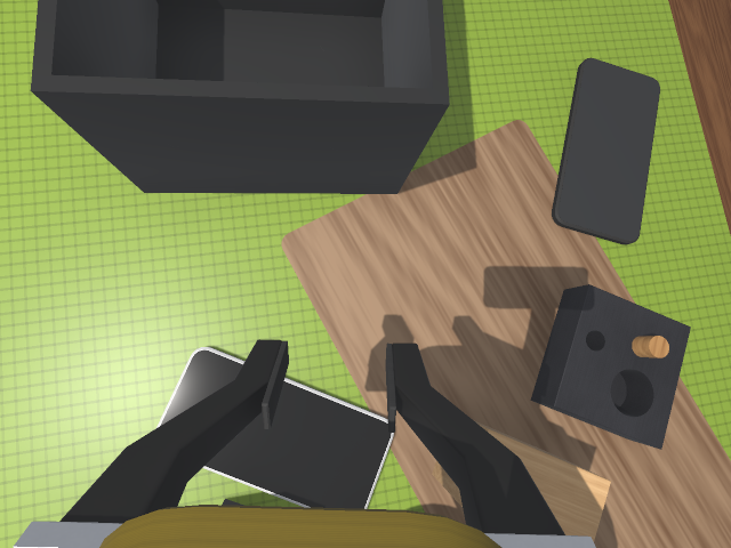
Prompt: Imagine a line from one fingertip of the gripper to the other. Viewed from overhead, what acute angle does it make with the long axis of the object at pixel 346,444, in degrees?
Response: About 21°.

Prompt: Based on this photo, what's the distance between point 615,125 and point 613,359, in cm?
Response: About 19.1 centimeters.

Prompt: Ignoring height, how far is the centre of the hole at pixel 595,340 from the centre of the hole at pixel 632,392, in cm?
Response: About 4.2 centimeters.

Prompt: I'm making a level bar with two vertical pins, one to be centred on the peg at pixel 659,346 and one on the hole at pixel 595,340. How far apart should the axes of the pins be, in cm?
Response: About 3.4 centimeters.

